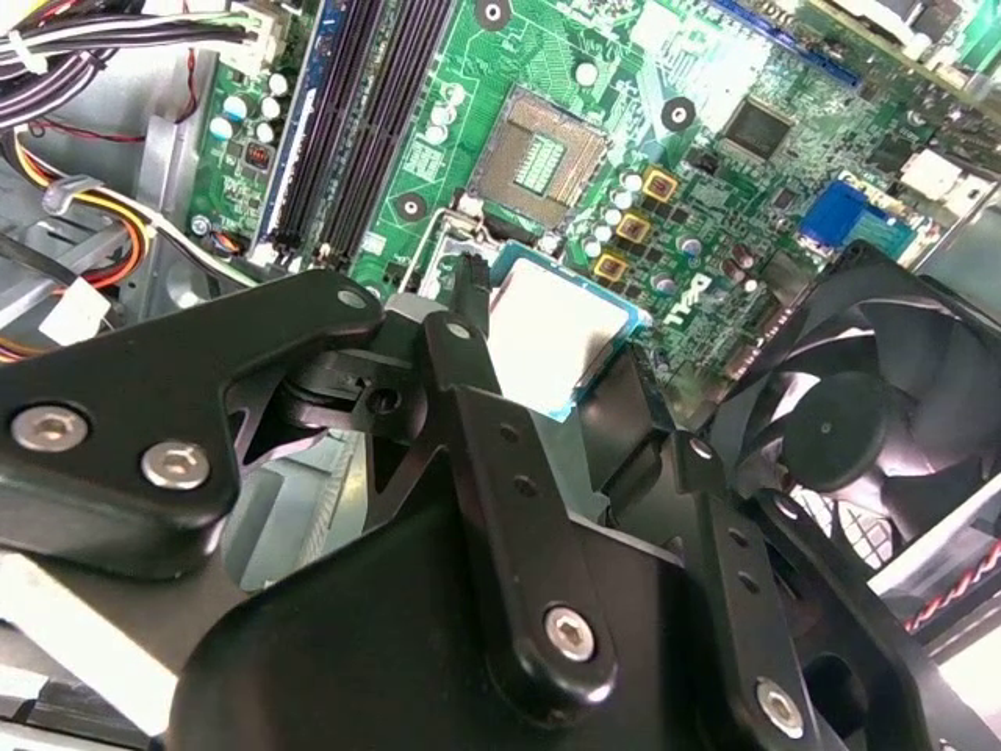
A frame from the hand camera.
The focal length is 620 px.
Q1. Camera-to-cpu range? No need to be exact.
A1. approximately 149 millimeters

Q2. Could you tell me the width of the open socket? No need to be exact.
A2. approximately 40 millimeters

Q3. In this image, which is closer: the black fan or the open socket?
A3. the black fan

